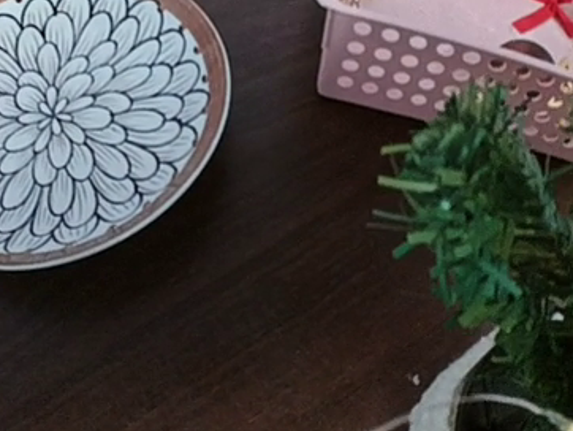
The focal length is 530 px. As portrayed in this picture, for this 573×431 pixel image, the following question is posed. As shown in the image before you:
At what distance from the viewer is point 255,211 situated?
0.285m

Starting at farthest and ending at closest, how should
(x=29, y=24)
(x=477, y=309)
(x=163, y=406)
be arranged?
(x=29, y=24), (x=163, y=406), (x=477, y=309)

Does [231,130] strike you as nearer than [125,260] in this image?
No

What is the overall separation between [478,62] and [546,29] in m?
0.173

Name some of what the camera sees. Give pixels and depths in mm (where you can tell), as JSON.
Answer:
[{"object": "thin light wire", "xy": [572, 428]}, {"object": "red bow", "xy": [550, 0], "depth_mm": 387}]

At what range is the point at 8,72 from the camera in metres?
0.296

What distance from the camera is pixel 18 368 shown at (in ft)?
0.773

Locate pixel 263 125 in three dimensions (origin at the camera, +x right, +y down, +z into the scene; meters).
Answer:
(-0.013, -0.052, 0.309)

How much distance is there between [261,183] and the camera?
0.963 feet

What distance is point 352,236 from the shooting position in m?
0.285

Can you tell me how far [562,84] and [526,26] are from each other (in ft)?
0.460

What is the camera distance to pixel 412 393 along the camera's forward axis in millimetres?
253

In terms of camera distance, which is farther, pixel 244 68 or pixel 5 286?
pixel 244 68

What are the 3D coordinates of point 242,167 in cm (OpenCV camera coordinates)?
(-2.4, -2.7, 29.6)

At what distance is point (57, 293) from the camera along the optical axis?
25.4 centimetres

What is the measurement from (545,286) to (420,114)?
206 millimetres

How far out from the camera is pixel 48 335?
0.802ft

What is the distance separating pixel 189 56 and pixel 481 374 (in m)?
0.228
